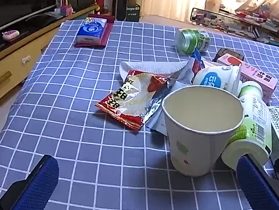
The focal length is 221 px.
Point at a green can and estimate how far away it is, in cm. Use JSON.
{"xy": [192, 41], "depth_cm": 47.1}
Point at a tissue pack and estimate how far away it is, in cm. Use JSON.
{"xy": [91, 32], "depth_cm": 45.9}
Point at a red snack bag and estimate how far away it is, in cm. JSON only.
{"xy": [132, 98], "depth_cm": 31.7}
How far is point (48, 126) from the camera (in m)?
0.27
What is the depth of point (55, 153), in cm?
24.1
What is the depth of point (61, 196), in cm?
20.0
